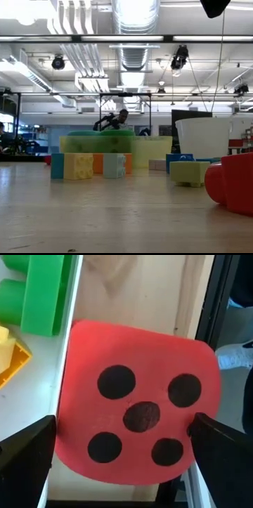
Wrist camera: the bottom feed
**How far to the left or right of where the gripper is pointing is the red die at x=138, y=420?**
Right by 0.007 m.

